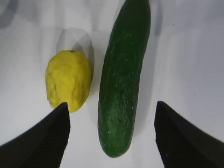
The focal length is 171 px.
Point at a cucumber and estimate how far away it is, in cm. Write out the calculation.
Position in the image: (122, 88)
Opposite edges: (102, 73), (139, 80)
Span in pixels = √((139 - 102)² + (80 - 73)²) = 38 px
Physical span ≈ 3.7 cm
Depth = focal length × physical span / span in pixels = 171 × 3.7 / 38 = 16.7 cm
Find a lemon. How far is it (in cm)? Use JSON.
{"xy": [68, 80], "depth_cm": 16.3}
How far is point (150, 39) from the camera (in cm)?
18.8
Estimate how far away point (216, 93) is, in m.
0.193
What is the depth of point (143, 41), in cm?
15.8
